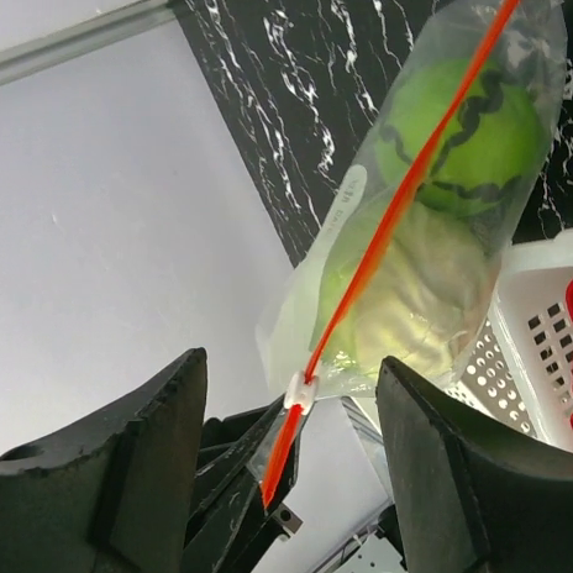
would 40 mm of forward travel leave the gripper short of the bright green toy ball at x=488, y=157 yes
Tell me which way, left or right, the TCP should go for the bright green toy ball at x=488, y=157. right
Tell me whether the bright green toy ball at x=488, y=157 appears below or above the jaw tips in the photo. above
